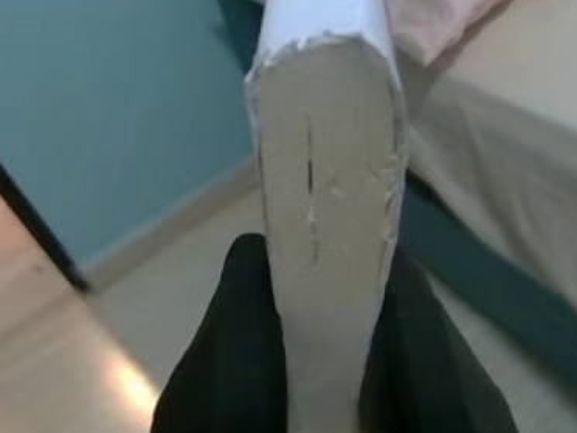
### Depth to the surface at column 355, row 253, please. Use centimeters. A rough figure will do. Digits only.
7

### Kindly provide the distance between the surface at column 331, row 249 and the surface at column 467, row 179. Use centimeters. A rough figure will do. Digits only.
64

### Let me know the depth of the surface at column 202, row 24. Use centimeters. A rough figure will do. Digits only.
98

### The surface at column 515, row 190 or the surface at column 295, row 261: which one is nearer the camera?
surface at column 295, row 261

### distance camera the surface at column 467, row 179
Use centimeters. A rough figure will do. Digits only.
68

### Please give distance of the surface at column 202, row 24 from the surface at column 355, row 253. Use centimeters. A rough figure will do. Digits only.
97

